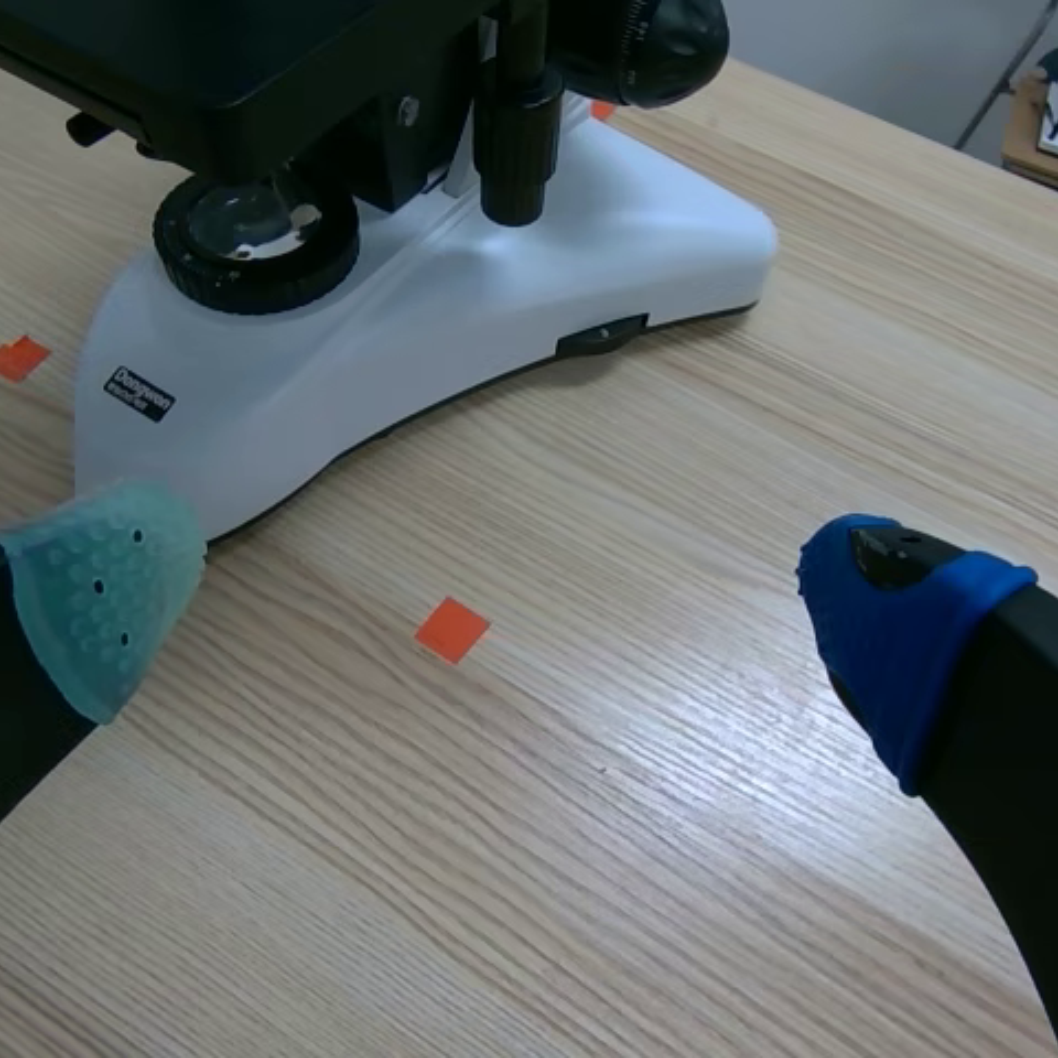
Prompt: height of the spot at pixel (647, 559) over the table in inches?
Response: 0.0

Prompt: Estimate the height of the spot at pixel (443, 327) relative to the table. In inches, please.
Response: 2.1

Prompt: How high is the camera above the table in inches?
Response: 11.0

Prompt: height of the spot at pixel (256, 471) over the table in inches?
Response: 1.4

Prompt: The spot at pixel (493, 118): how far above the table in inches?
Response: 4.7

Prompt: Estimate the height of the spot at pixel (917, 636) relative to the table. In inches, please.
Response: 7.7

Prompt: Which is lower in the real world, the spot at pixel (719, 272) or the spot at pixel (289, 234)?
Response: spot at pixel (719, 272)

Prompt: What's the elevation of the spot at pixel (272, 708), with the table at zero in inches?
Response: 0.0

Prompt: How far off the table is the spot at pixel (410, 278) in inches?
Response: 2.6

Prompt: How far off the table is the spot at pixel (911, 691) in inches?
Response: 7.5

